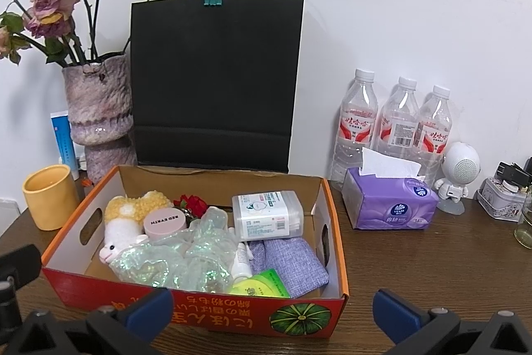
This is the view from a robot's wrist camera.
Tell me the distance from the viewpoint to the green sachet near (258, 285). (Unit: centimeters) The depth of the green sachet near (258, 285) is 32.5 cm.
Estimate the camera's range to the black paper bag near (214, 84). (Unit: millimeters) Relative to the camera, the black paper bag near (214, 84) sits at a depth of 398 mm.
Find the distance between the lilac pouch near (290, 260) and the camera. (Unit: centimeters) The camera is separated from the lilac pouch near (290, 260) by 35.4 cm.
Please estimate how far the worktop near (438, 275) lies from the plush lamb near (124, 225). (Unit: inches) The vector from the worktop near (438, 275) to the plush lamb near (124, 225) has a length of 17.1 in.
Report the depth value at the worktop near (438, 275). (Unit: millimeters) Seen from the camera, the worktop near (438, 275) lies at a depth of 394 mm.
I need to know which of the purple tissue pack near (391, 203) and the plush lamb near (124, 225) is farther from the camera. Ranking the purple tissue pack near (391, 203) and the plush lamb near (124, 225) by depth, the farther comes out as the purple tissue pack.
